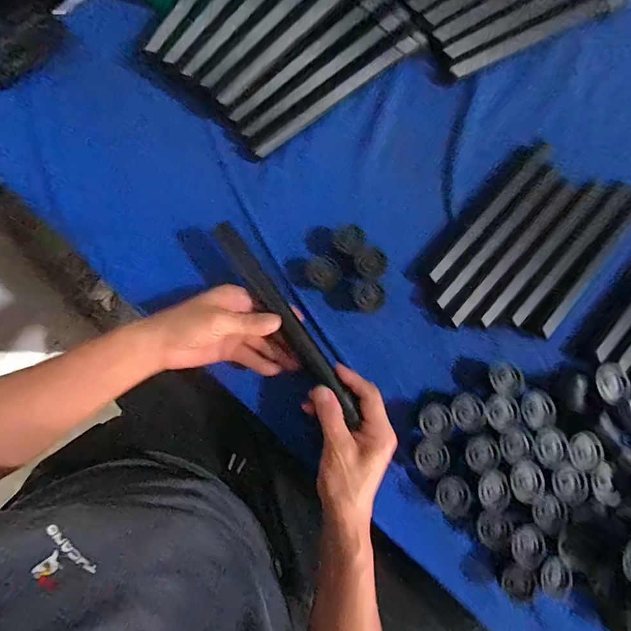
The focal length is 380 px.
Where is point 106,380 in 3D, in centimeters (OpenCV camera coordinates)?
(-19.7, 6.1, 35.5)

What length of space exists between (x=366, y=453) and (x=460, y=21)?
521 mm

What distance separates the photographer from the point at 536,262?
16.80 inches

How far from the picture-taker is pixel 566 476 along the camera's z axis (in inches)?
15.24

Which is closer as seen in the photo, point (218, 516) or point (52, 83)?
point (218, 516)

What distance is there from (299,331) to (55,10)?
0.50 metres

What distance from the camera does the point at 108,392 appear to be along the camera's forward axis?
36.0 centimetres

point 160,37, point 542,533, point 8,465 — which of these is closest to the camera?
point 8,465

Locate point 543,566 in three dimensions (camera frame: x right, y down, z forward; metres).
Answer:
(0.226, 0.248, 0.374)

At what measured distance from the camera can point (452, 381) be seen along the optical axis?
40.1cm

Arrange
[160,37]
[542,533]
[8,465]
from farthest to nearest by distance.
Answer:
[160,37] > [542,533] > [8,465]

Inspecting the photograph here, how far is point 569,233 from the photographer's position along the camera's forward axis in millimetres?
430

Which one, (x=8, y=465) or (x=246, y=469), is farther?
(x=246, y=469)

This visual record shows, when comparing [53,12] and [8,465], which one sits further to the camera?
[53,12]

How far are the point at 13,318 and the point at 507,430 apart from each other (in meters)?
1.23

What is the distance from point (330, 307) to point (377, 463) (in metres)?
0.17

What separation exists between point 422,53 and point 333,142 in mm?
154

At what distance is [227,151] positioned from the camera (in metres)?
0.44

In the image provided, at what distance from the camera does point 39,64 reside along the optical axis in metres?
0.46

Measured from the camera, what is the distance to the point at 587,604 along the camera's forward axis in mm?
398

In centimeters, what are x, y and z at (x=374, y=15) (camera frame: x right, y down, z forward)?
(7.2, -36.7, 45.9)

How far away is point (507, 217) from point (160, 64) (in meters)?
0.43

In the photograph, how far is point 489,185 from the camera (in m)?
0.44
